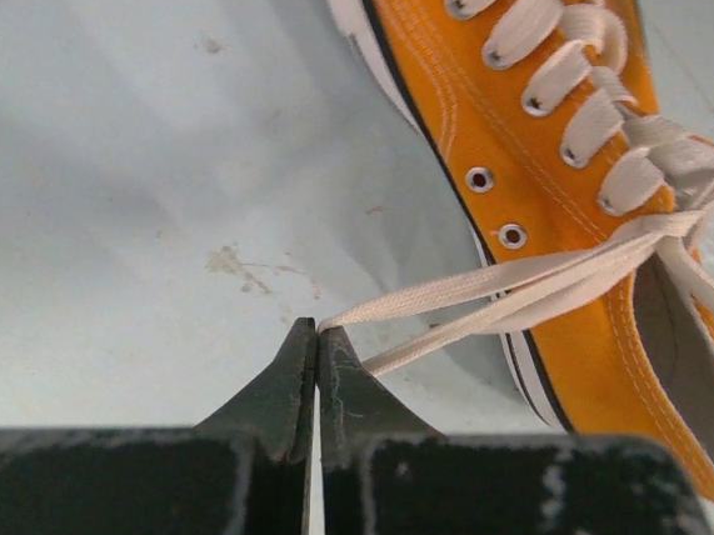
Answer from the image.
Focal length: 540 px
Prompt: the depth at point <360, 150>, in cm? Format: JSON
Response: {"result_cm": 18.9}

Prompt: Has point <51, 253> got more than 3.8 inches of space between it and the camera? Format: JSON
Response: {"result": true}

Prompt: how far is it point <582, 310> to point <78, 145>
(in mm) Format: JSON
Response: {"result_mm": 163}

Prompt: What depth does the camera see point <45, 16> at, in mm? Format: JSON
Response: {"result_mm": 159}

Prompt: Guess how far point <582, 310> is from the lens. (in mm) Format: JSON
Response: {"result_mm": 156}

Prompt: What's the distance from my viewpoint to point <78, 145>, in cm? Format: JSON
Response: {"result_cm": 16.8}

